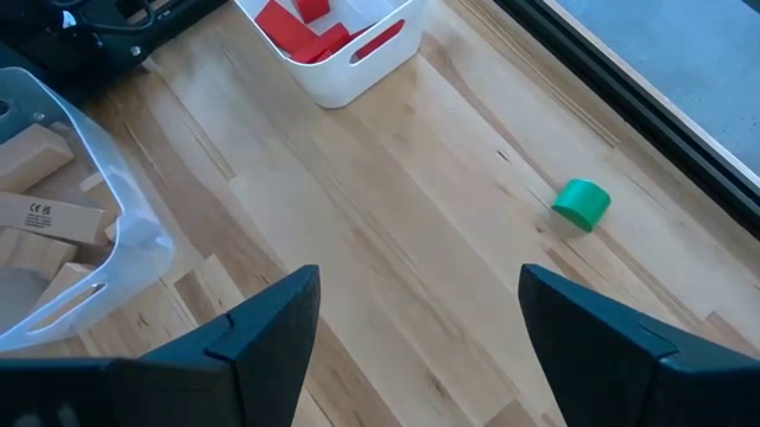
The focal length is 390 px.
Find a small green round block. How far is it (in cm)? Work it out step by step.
Location: (582, 202)
Opposite edges: (563, 189), (601, 215)
Size in pixels = √((601 − 563)² + (215 − 189)²) = 46 px
Physical size ≈ 3.6 cm
Distance = focal length × physical size ÷ size in pixels = 390 × 3.6 ÷ 46 = 30.5 cm
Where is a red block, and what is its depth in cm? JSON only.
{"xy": [286, 30], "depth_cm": 36.0}
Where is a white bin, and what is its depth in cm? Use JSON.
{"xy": [336, 78], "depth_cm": 32.1}
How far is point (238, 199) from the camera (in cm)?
35.2
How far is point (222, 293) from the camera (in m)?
0.33
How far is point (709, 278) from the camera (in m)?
0.31
